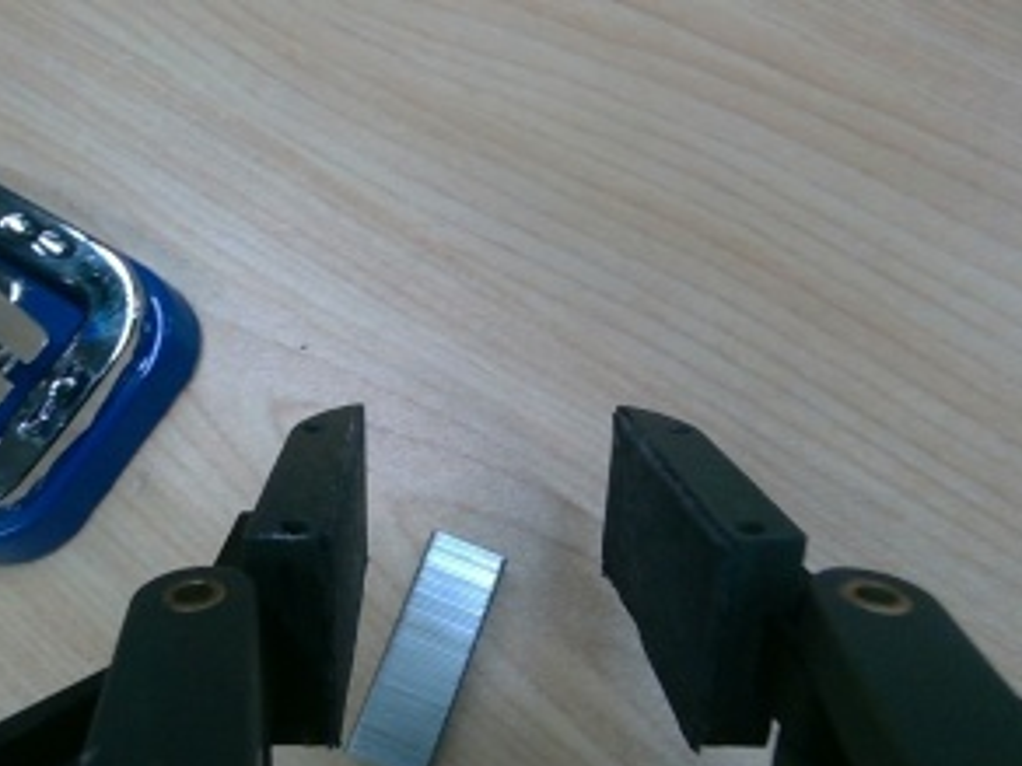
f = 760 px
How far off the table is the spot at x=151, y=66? ~0.0 centimeters.
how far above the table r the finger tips ~1.9 centimeters.
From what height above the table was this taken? ~12.7 centimeters.
